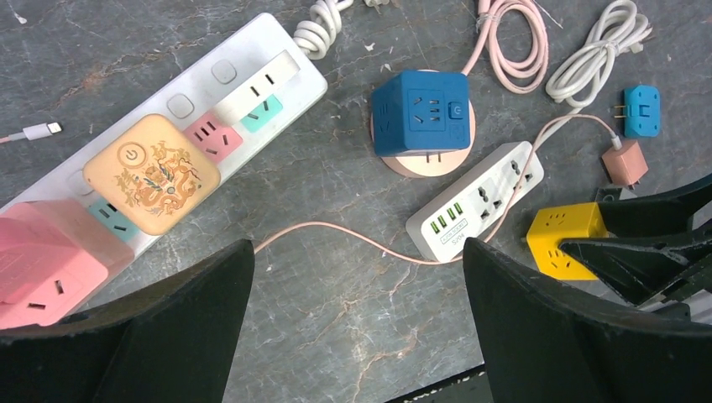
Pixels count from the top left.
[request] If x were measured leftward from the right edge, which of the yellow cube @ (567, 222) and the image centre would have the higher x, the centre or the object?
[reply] The centre.
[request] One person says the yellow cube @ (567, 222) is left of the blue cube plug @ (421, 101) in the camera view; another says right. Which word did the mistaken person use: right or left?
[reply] Left.
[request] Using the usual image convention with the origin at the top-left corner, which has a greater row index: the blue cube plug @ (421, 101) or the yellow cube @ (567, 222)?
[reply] The yellow cube.
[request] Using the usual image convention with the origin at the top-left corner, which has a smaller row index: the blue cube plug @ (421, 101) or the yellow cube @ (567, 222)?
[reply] The blue cube plug.
